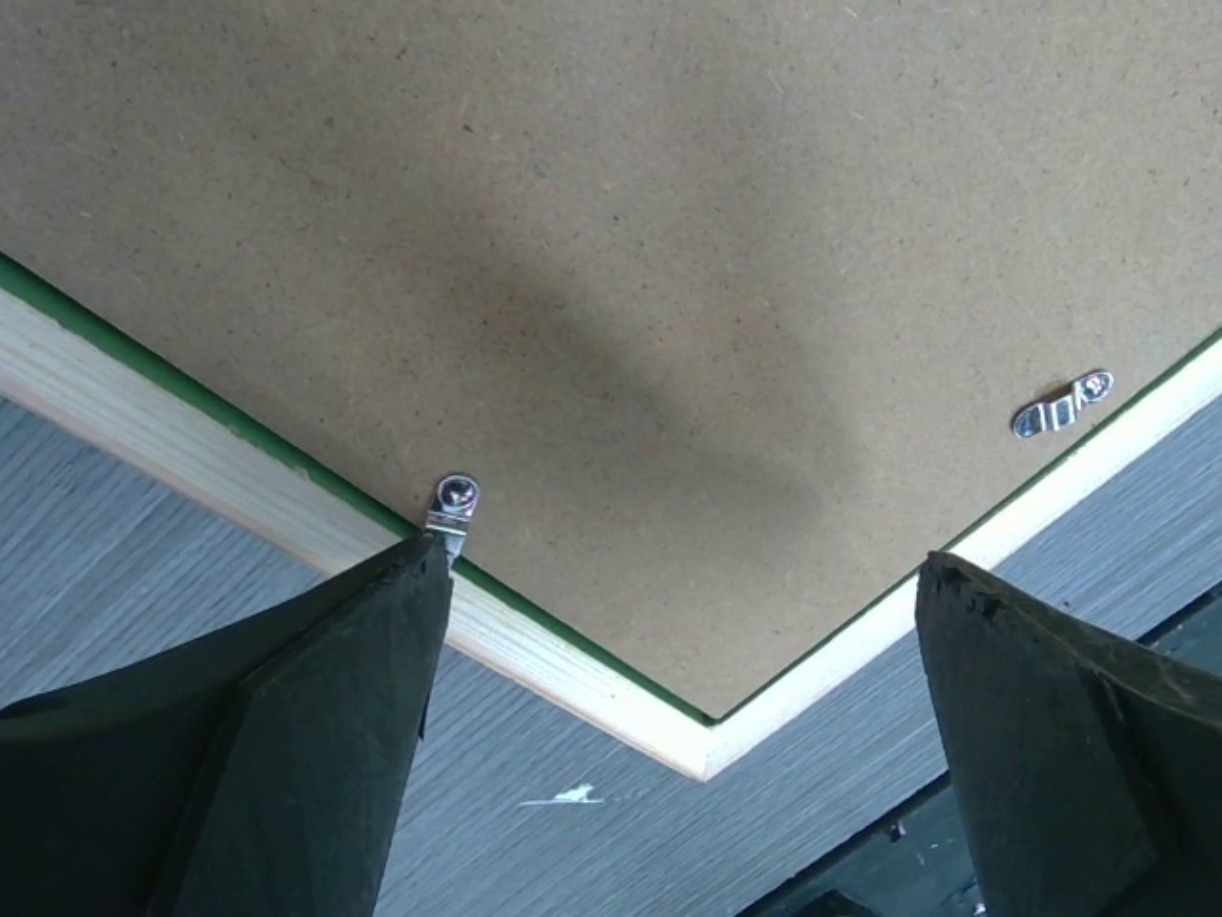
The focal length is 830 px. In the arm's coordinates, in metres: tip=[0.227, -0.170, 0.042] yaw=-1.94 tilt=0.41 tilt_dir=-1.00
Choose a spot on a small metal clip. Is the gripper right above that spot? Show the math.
Small metal clip: at (1047, 415)
Where the gripper would land: (657, 510)
Offset right in the picture ≈ 0.085 m
Offset up in the picture ≈ 0.011 m
Picture right, in the arm's axes = (cos(yaw), sin(yaw)) = (cos(-1.94), sin(-1.94)) = (-0.361, -0.933)
Picture up, in the arm's axes = (-sin(yaw), cos(yaw)) = (0.933, -0.361)
Move = offset right × picture right + offset up × picture up = 0.085 × (-0.361, -0.933) + 0.011 × (0.933, -0.361) = (-0.020, -0.083) m
New position = tip + move = (0.227, -0.170) + (-0.020, -0.083) = (0.207, -0.253) m
Length of the move = √((-0.020)² + (-0.083)²) = 0.085 m
Lined up (within 0.02 m)? 0.085 ≥ 0.02, so no
